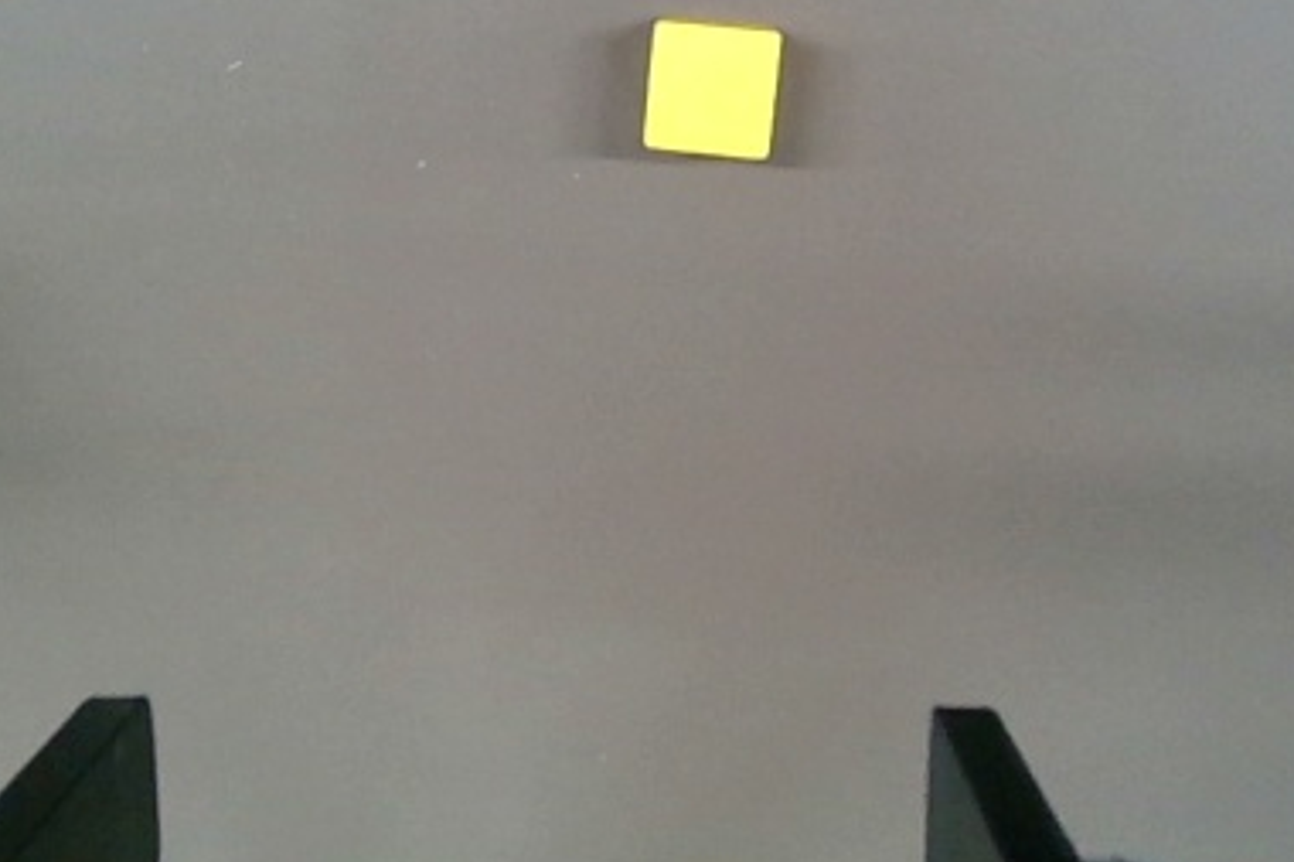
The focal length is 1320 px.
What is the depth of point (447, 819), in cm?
64.4
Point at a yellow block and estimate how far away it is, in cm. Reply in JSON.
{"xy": [713, 69], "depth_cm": 50.8}
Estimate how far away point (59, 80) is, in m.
0.571
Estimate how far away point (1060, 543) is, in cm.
59.7
